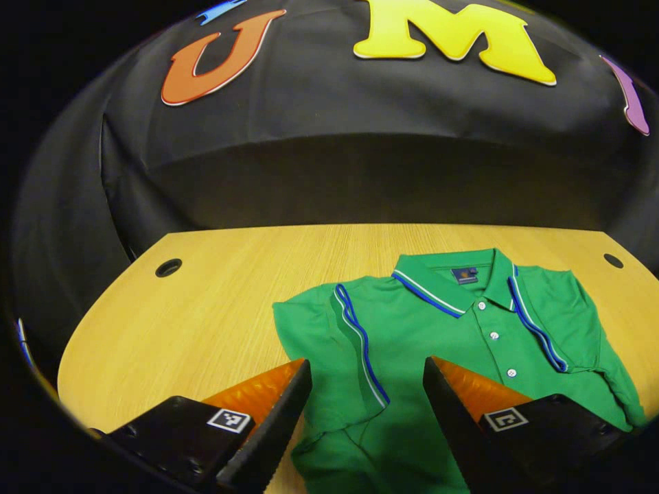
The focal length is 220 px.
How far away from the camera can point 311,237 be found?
1.247 ft

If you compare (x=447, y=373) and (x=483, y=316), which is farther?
(x=483, y=316)

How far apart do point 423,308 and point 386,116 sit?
11.97 inches

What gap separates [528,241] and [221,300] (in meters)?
0.531

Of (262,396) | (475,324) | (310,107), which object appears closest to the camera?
(262,396)

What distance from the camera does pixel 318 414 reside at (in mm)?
140

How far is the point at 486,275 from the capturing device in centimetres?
25.0

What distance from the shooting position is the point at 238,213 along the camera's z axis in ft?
1.371

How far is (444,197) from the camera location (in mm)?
335

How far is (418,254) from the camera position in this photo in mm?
309

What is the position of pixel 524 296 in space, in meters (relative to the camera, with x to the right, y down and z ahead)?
(0.248, 0.074, 0.194)

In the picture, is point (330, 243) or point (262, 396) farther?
point (330, 243)

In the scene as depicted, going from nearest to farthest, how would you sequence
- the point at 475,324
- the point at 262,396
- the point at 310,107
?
the point at 262,396, the point at 475,324, the point at 310,107

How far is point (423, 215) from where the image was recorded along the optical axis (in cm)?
36.9

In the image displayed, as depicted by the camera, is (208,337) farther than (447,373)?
Yes

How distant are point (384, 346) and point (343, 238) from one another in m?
0.218

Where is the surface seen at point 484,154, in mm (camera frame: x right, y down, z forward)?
(244, -178, 261)

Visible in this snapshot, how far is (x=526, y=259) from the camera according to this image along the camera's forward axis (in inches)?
9.79

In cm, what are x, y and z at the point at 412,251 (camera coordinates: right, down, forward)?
(12.7, 0.8, 31.8)

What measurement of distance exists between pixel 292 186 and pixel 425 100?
10.66 inches

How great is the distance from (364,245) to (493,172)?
27.1cm

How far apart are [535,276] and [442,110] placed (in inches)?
12.24

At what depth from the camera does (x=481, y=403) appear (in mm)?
59
